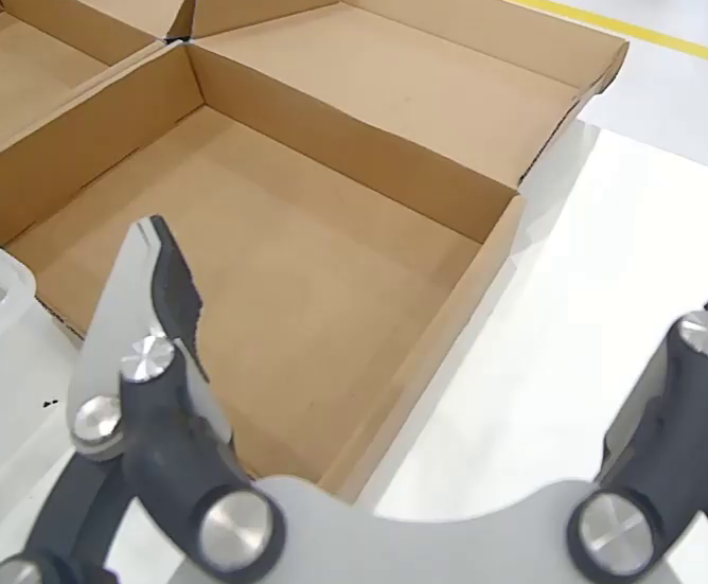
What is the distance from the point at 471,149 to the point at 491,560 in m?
0.317

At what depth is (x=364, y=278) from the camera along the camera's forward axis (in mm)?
372

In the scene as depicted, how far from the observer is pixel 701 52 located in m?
1.414

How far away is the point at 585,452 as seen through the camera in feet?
0.975

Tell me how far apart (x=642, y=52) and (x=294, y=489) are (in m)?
1.854

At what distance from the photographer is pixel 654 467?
68 mm

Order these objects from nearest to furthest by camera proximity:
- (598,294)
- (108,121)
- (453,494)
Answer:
(453,494), (598,294), (108,121)

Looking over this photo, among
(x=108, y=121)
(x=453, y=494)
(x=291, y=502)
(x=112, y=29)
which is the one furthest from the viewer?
(x=112, y=29)

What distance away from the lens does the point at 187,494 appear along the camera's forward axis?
0.253 ft

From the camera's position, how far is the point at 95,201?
43.0 cm

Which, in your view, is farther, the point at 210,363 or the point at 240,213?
the point at 240,213

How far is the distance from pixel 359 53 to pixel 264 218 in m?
0.176

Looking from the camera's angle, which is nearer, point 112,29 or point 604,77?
point 604,77

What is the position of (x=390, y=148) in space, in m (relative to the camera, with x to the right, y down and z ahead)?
(0.023, -0.104, 0.366)

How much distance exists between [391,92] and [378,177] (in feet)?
0.232

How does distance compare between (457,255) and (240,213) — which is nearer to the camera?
(457,255)

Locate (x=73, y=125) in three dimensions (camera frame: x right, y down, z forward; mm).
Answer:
(-211, -125, 400)

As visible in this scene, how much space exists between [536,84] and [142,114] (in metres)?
0.348

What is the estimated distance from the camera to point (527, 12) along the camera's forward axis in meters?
0.445

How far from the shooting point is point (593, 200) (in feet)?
1.274

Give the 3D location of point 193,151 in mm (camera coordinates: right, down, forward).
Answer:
(-140, -121, 450)

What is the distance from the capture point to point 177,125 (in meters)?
0.467

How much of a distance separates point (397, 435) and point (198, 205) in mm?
236
